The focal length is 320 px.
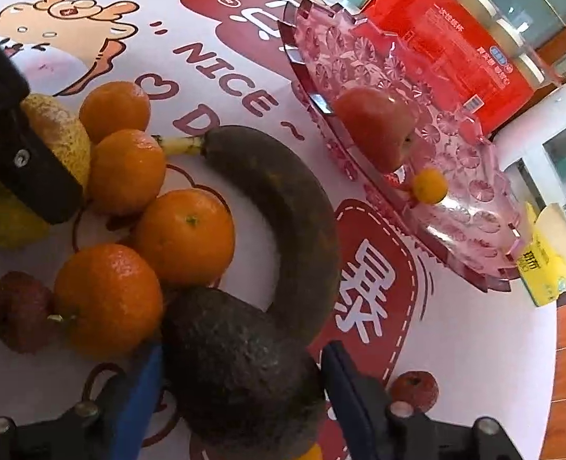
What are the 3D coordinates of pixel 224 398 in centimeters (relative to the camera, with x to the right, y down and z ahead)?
(-1.8, 5.4, 9.1)

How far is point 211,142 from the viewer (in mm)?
170

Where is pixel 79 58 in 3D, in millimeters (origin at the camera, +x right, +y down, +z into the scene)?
(-139, -129, 169)

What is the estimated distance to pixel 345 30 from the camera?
253mm

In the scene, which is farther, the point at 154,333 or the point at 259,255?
the point at 259,255

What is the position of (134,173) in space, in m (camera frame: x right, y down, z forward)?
(-0.061, -0.025, 0.122)

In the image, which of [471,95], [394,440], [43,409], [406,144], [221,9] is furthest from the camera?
[471,95]

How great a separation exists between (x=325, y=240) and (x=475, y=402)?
0.229 m

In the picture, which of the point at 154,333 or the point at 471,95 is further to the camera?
the point at 471,95

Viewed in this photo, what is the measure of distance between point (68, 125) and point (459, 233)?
28.1 centimetres

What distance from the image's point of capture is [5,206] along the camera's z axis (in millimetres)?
78

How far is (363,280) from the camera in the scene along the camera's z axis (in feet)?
0.673

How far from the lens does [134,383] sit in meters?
0.076

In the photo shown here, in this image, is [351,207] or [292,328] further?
[351,207]

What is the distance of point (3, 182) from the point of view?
69 mm

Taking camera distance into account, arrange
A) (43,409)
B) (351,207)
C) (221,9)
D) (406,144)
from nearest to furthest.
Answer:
(43,409)
(406,144)
(351,207)
(221,9)

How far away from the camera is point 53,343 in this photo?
10.5cm

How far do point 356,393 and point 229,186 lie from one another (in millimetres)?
135

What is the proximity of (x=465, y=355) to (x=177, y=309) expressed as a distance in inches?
10.04

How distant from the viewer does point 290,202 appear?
0.547ft

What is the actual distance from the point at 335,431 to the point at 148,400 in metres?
0.119

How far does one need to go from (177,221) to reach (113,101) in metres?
0.074

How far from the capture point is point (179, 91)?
196 millimetres
